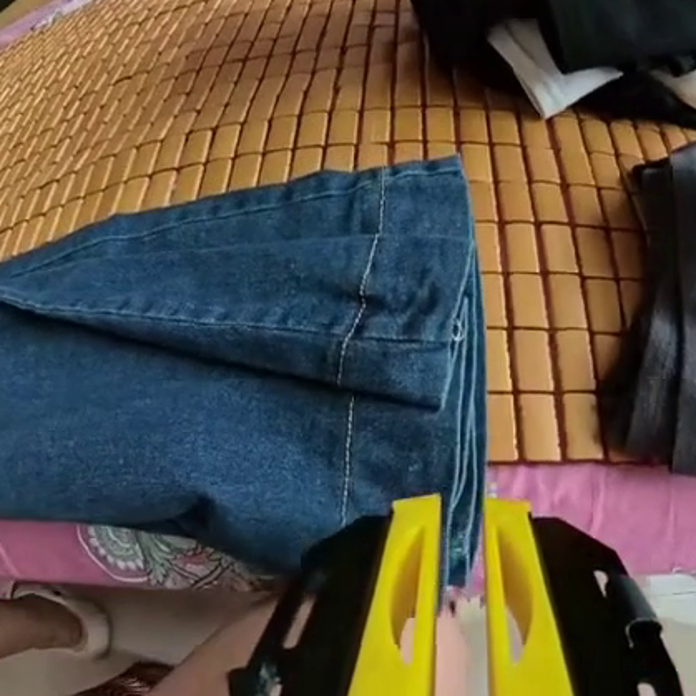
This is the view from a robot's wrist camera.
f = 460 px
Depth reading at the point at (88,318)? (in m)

0.279

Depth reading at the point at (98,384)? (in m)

0.266

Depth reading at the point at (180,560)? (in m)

0.255

